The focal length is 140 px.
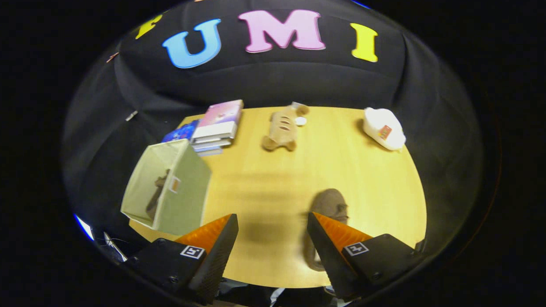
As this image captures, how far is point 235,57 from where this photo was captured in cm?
50.4

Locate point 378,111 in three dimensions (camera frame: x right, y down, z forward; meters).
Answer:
(0.385, -0.182, 0.408)

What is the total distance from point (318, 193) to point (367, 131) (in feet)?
1.086

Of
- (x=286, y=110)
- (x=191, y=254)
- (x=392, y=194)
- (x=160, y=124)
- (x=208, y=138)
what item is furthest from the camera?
(x=160, y=124)

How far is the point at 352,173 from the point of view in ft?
1.266

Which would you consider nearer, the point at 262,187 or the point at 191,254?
the point at 191,254

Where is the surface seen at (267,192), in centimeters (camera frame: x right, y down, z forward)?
(-1.4, 12.6, 38.8)

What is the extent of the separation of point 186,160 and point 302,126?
1.440 ft

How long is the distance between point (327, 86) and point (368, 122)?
0.330 m

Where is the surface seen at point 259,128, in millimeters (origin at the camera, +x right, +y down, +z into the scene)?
(-57, -120, 586)

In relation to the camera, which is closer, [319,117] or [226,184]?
[226,184]

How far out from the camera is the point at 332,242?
0.078 meters

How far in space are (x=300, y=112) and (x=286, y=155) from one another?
0.206m

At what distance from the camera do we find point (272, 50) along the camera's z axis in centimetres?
47.7

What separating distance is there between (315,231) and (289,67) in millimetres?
694

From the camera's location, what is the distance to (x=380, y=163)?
0.390m

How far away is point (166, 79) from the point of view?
1.810 feet

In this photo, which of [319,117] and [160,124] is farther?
[160,124]

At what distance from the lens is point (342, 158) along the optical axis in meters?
0.430

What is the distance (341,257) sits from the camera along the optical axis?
2.30 inches

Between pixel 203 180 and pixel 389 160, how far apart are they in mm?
628

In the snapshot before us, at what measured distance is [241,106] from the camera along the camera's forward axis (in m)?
0.599

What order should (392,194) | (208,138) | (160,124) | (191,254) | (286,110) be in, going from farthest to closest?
1. (160,124)
2. (286,110)
3. (208,138)
4. (392,194)
5. (191,254)
